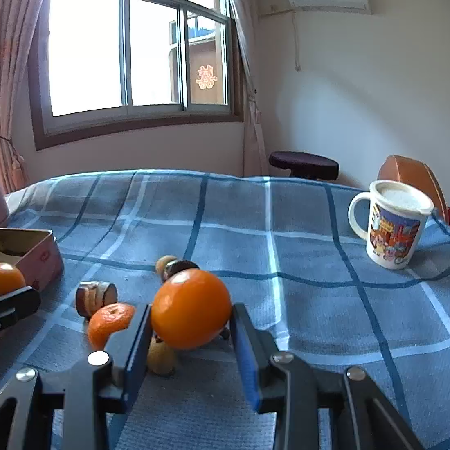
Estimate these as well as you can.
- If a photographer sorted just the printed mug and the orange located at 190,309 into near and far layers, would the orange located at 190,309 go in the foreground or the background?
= the foreground
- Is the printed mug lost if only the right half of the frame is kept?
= no
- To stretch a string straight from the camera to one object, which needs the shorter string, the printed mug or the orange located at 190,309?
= the orange
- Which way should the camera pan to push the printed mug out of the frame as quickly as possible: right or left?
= left
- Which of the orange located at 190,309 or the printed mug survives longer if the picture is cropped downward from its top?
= the orange
